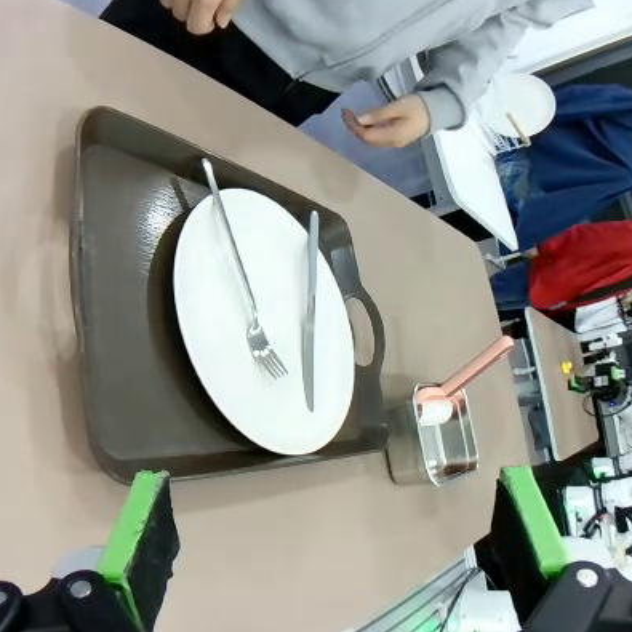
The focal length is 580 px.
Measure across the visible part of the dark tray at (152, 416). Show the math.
Physical size: about 28.0 cm
Edge pixels: (212, 154), (243, 469)
Size in the image = sqrt((243 - 212)^2 + (469 - 154)^2) = 317 px
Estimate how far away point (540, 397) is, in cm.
213.5
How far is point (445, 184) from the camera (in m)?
1.366
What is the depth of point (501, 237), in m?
1.610
